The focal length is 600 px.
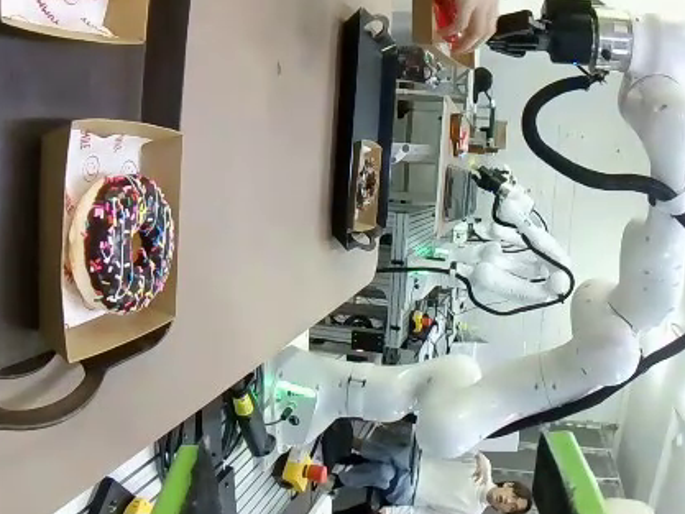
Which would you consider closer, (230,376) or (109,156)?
(109,156)

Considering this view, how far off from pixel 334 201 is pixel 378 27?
1.132 feet

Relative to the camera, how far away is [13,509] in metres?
0.32

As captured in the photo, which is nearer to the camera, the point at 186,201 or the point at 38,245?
the point at 38,245

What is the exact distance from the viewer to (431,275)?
9.833 feet

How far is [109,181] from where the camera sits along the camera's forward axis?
360 millimetres

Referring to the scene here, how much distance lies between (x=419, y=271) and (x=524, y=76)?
2578mm

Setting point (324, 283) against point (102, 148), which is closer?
point (102, 148)

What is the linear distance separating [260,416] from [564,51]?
2.494 ft

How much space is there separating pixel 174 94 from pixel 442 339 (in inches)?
115.97

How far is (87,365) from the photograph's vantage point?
0.37m

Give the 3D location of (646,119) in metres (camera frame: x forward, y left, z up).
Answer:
(0.682, -0.389, 0.178)

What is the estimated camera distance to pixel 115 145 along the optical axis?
383mm

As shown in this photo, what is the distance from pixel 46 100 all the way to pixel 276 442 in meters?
0.88

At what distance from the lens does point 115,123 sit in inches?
14.22

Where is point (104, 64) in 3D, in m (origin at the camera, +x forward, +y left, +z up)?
(0.377, 0.166, 0.133)

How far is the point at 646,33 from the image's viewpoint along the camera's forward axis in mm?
664

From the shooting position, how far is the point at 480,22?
0.67 meters

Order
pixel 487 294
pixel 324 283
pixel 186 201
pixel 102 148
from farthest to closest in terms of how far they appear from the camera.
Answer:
pixel 487 294
pixel 324 283
pixel 186 201
pixel 102 148

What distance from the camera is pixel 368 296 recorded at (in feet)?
8.96

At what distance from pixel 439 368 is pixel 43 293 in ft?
2.93

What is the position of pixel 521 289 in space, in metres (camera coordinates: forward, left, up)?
(2.776, -0.861, -0.159)

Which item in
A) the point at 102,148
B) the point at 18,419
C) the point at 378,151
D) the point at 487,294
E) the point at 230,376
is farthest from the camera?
the point at 487,294
